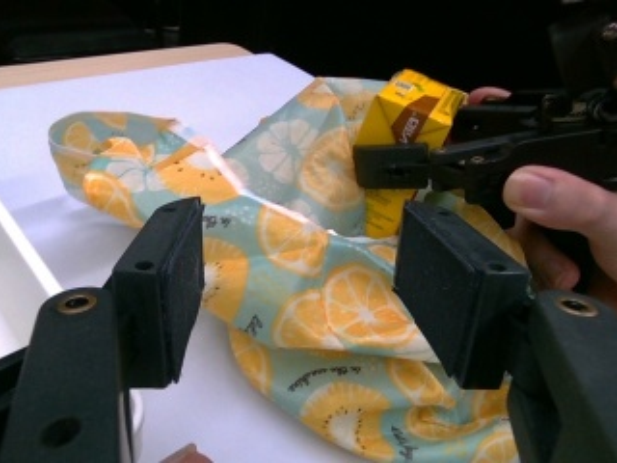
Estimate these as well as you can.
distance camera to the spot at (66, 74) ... 0.403 meters
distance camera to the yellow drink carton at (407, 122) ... 0.220 meters
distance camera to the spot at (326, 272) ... 0.189 meters
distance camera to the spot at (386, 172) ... 0.222 meters
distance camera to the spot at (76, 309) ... 0.066 meters
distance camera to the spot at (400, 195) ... 0.230 meters
